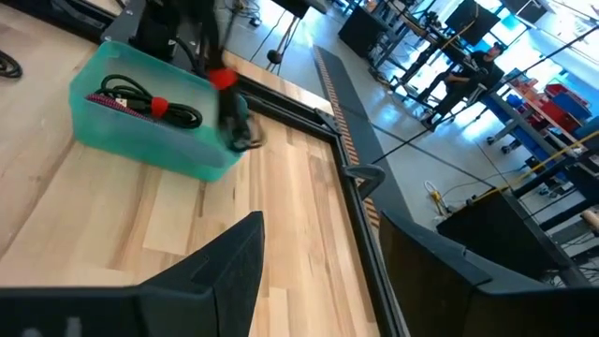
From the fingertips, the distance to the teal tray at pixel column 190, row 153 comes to 28 cm.
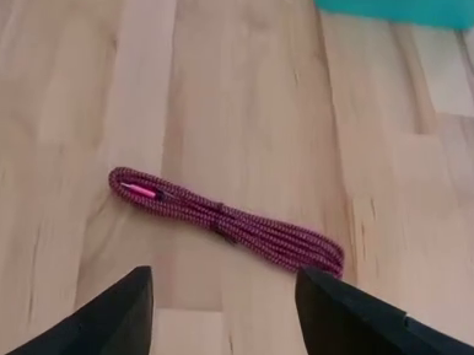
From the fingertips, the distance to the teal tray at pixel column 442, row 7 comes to 40 cm.
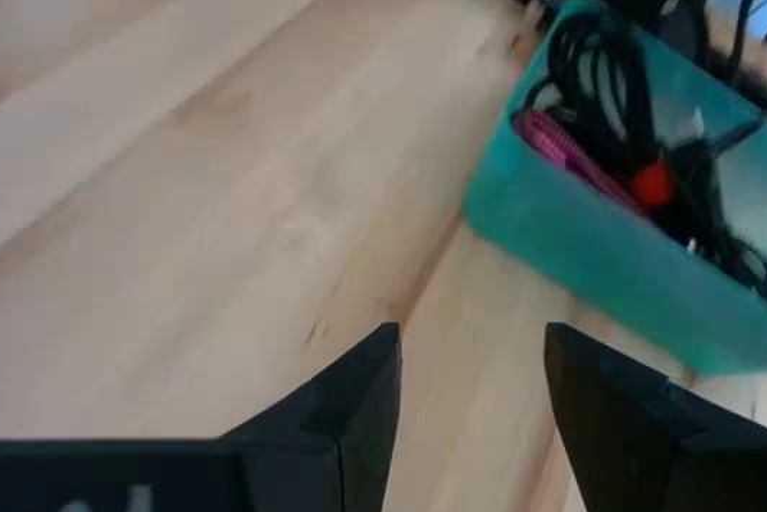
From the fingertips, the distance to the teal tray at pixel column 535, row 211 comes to 11 cm.
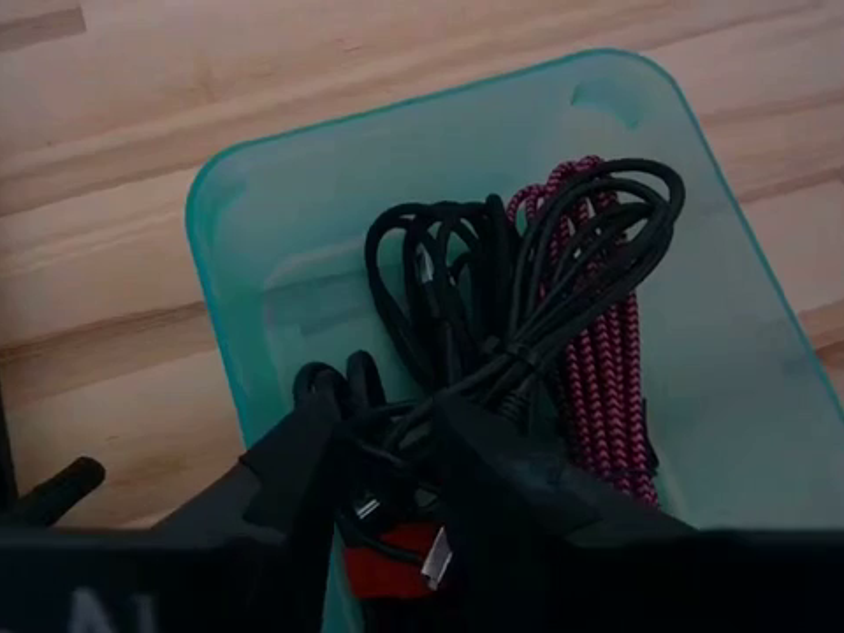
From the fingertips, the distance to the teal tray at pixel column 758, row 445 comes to 15 cm.
